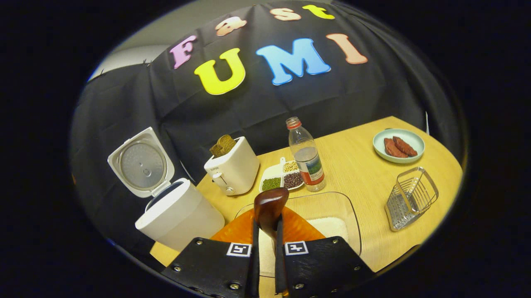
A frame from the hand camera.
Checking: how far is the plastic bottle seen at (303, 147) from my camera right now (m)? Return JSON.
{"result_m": 0.293}
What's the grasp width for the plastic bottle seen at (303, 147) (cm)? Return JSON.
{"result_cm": 5.8}
